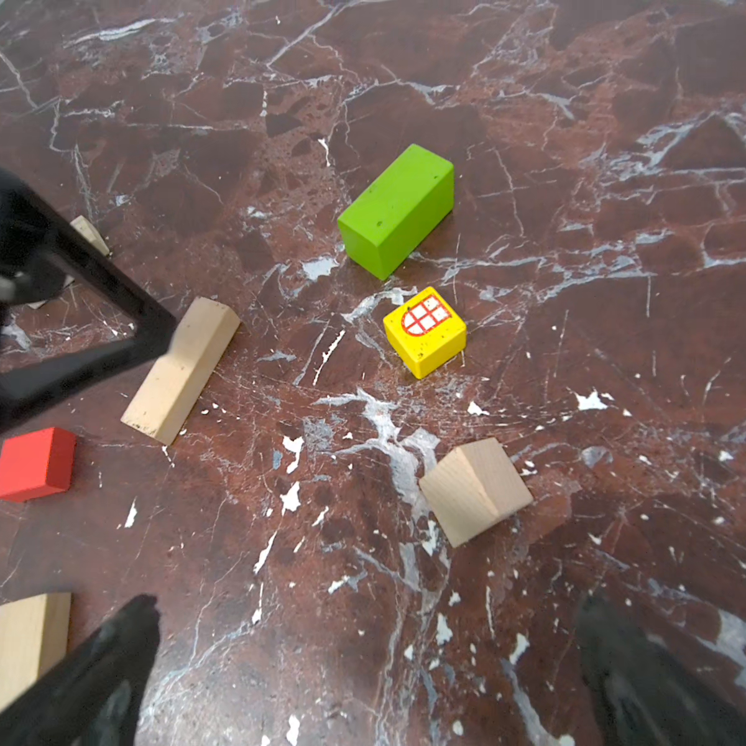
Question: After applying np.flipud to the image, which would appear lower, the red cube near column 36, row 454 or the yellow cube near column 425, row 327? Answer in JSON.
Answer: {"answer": "the yellow cube"}

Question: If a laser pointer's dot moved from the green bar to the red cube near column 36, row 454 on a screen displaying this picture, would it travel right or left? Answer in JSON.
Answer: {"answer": "left"}

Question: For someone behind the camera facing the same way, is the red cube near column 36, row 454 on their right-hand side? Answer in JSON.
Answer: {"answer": "no"}

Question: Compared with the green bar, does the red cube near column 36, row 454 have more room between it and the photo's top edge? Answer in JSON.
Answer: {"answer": "yes"}

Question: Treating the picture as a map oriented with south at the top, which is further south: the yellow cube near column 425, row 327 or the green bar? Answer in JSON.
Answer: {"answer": "the green bar"}

